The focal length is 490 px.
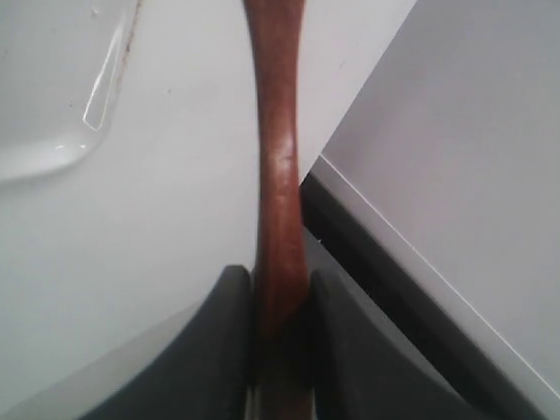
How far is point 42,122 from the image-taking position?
0.28 metres

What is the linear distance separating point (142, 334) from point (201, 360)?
570mm

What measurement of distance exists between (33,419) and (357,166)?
607mm

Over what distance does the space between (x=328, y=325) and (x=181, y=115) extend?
0.971 ft

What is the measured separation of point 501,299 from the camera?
0.80 m

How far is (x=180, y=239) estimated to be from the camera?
1.654 feet

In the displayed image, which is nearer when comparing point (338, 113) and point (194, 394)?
point (194, 394)

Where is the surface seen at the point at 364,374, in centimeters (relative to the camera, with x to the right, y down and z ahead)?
(1.3, 2.5, 7.7)

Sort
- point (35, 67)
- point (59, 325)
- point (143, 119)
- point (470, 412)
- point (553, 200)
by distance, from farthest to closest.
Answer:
point (553, 200)
point (59, 325)
point (143, 119)
point (35, 67)
point (470, 412)

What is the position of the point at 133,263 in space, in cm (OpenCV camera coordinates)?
(-13.8, 5.0, 46.9)

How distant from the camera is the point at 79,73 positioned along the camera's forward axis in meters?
0.27

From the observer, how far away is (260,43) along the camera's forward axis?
0.10 metres

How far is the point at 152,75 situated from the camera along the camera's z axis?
1.018 ft

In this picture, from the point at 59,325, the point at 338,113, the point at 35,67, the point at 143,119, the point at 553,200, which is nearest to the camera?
the point at 35,67

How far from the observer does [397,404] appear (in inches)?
2.69

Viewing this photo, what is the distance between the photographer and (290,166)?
10.7 cm

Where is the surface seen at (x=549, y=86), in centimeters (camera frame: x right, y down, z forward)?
(35.5, -16.3, 65.0)

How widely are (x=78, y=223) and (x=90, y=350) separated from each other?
22.8 centimetres

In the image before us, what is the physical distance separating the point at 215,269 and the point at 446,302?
0.45 meters

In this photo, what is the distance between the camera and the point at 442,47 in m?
0.72

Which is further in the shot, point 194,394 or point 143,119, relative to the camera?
point 143,119

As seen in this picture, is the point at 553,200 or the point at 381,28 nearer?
the point at 381,28

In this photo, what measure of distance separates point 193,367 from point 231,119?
13.82 inches
